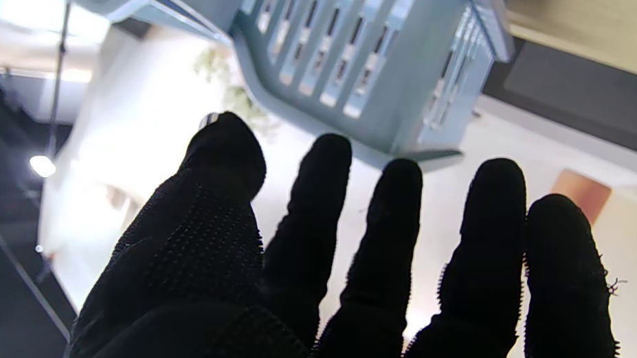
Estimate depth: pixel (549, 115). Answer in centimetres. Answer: The depth is 55.1 centimetres.
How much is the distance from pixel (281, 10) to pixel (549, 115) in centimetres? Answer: I get 46.9 centimetres.
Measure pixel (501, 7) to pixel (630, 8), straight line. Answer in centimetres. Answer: Somewhere around 13.0 centimetres.
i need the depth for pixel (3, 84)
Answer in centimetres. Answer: It's roughly 431.0 centimetres from the lens.
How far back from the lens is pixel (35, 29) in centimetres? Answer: It's 270.5 centimetres away.
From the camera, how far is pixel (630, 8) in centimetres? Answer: It's about 29.2 centimetres away.
